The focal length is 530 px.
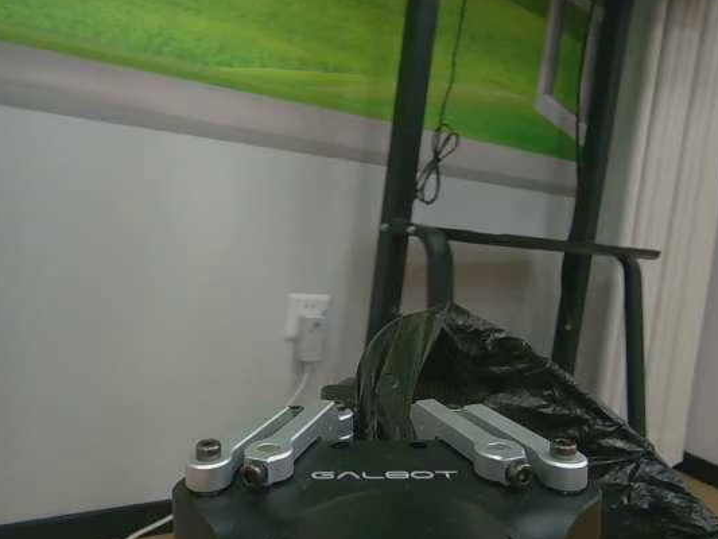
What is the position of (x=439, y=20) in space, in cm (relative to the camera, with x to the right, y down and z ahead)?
(16.0, -49.5, 106.2)

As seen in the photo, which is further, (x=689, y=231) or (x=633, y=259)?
(x=689, y=231)

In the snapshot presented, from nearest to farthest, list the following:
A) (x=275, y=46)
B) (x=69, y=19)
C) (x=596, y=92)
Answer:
(x=69, y=19)
(x=275, y=46)
(x=596, y=92)

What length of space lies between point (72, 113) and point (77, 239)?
18.6 centimetres

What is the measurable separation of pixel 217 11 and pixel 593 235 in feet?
2.93

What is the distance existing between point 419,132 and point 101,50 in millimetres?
513

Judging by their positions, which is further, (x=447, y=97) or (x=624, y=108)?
(x=624, y=108)

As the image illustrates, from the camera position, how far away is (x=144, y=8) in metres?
0.80

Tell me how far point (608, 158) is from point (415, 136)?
62.0 centimetres

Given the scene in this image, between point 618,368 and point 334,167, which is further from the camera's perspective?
point 618,368

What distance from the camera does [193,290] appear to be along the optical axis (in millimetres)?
895

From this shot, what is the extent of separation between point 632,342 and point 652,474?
91.5cm

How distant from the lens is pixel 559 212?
1.31 metres

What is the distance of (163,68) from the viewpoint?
0.82 m

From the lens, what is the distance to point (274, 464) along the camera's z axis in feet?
0.48

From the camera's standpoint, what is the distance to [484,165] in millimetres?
1172

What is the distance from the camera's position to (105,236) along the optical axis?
32.05 inches

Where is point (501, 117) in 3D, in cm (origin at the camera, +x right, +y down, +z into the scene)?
(31.3, -33.3, 118.0)

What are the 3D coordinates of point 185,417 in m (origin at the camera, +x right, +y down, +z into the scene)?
(-0.305, 0.259, 0.917)

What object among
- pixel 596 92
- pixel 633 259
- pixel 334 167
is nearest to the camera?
pixel 334 167

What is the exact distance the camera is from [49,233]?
2.540 feet

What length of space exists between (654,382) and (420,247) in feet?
2.40

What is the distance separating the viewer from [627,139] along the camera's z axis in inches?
48.51
